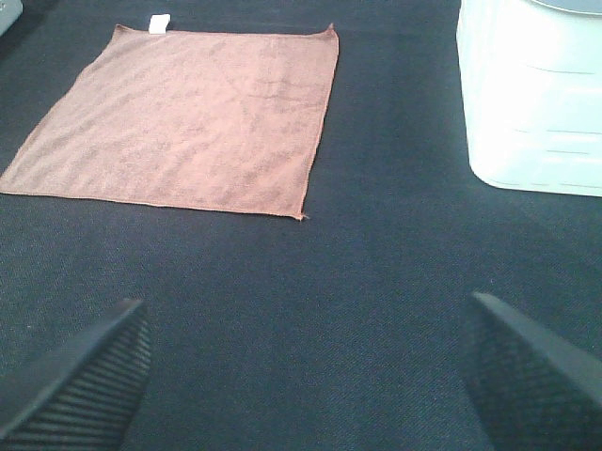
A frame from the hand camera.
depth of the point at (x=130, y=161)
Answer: ~503 millimetres
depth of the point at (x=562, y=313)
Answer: ~377 millimetres
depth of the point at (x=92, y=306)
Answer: ~393 millimetres
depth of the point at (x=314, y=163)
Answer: ~493 millimetres
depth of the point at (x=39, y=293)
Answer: ~403 millimetres
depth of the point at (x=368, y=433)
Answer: ~325 millimetres
